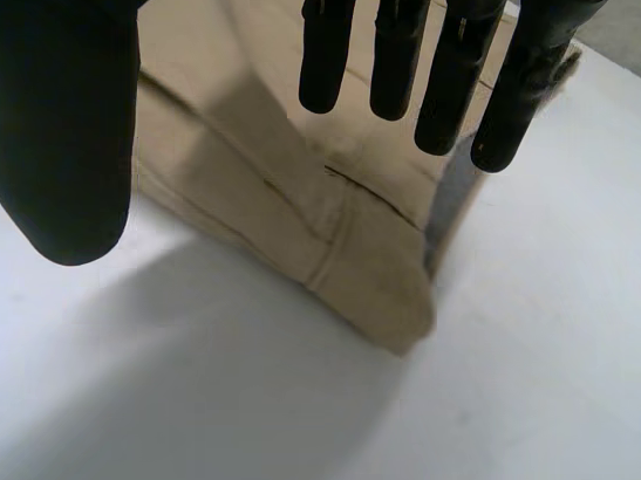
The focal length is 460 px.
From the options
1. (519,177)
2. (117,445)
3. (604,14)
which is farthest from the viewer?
(604,14)

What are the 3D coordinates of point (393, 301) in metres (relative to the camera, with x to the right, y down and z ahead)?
(0.027, 0.023, 0.175)

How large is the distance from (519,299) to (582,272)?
0.181 feet

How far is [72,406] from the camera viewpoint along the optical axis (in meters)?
0.119

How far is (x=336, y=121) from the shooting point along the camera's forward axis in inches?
9.76

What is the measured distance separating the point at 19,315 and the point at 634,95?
1.920 ft

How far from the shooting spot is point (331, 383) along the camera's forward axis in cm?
14.8

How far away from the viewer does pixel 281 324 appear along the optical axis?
15.5 cm

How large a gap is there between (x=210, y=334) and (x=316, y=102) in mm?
84

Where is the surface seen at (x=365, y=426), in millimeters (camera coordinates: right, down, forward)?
(14, 57, 142)

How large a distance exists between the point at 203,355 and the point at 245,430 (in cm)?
2.5

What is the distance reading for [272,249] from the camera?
173mm

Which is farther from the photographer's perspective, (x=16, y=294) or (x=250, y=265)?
(x=250, y=265)

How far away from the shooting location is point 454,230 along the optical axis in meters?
0.220

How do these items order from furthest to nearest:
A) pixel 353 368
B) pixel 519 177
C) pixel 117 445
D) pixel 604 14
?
pixel 604 14 → pixel 519 177 → pixel 353 368 → pixel 117 445

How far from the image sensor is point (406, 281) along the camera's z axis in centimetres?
18.2

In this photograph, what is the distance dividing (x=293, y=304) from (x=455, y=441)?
0.069 meters

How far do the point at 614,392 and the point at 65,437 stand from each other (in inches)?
7.72

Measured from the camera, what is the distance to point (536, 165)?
293 millimetres

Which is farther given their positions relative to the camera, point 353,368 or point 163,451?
point 353,368

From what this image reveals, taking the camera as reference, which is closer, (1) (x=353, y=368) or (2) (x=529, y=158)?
(1) (x=353, y=368)

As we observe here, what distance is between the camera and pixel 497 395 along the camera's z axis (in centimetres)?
16.6

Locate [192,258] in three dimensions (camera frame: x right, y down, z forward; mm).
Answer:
(-44, 6, 161)
